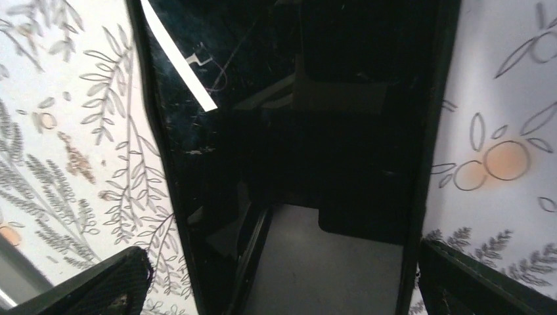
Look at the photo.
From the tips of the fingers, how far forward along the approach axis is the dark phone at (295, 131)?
10 millimetres.

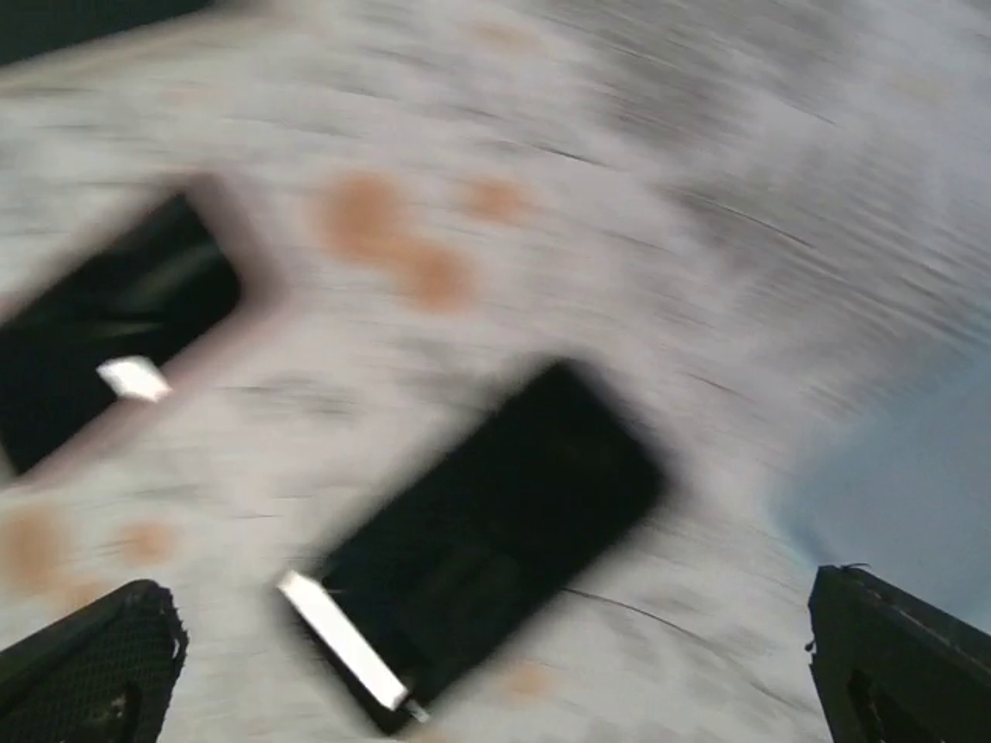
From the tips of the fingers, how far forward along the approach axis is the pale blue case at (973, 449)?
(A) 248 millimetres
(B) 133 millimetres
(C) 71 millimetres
(B)

